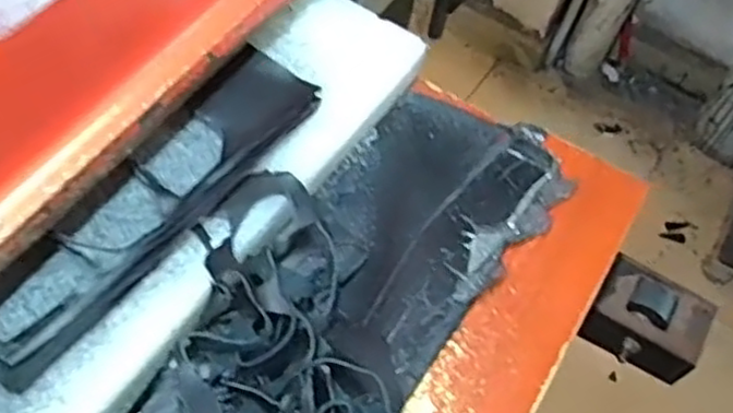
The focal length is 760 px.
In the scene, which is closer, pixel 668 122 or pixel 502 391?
pixel 502 391

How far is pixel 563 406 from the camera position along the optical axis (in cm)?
156.5

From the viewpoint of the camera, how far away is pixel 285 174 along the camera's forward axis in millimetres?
549

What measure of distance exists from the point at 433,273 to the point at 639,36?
1.724m

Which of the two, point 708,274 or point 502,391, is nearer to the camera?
point 502,391

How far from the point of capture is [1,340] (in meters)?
0.457

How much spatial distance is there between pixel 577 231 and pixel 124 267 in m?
0.325

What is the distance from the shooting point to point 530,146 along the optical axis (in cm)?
60.9

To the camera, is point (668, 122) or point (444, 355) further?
point (668, 122)

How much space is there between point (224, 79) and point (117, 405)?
0.842 ft

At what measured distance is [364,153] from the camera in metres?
0.617

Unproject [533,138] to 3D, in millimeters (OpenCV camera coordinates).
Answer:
(136, -55, 618)

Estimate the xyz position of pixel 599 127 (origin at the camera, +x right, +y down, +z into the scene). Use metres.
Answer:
(0.621, -0.211, 2.028)

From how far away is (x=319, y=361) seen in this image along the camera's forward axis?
479 mm

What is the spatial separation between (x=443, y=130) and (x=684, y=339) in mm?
248

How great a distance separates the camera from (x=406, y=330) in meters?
0.513

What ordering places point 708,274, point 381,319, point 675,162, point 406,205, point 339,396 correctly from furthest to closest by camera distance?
point 675,162, point 708,274, point 406,205, point 381,319, point 339,396

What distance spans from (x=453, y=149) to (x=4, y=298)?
13.69 inches

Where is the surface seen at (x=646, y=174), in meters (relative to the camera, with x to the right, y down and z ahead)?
(0.739, -0.085, 2.009)

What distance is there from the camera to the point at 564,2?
6.405ft

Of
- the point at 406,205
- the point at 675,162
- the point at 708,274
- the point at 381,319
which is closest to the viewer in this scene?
the point at 381,319

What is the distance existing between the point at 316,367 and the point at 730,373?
1.478m

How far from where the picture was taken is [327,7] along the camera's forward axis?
64.9 centimetres
